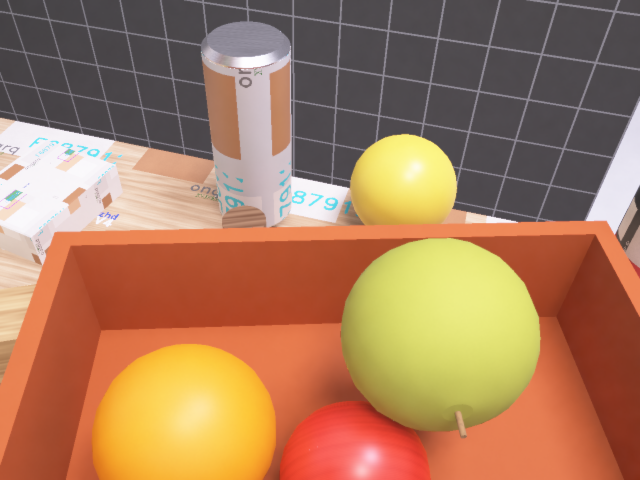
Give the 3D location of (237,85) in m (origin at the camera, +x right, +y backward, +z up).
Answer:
(-0.047, -0.357, 0.089)

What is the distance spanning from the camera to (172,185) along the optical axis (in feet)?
1.560

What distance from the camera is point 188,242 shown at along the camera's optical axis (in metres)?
0.324

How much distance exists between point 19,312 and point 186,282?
0.298 ft

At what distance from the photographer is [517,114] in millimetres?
732

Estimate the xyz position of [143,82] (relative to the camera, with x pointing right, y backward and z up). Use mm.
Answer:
(-243, -853, 217)

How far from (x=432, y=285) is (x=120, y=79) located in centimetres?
74.3

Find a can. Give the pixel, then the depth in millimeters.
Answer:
(250,116), 372 millimeters

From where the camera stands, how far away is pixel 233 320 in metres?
0.371

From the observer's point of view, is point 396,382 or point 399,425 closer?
point 396,382

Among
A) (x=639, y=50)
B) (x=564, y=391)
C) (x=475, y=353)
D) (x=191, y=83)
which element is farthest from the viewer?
(x=191, y=83)

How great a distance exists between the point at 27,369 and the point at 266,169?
193mm

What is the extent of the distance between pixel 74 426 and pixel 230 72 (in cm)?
20.8

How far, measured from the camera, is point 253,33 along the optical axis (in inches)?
14.56

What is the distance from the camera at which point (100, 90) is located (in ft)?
2.900

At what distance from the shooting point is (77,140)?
1.684ft

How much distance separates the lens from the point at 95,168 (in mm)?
444

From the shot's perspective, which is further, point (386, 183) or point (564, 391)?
point (386, 183)
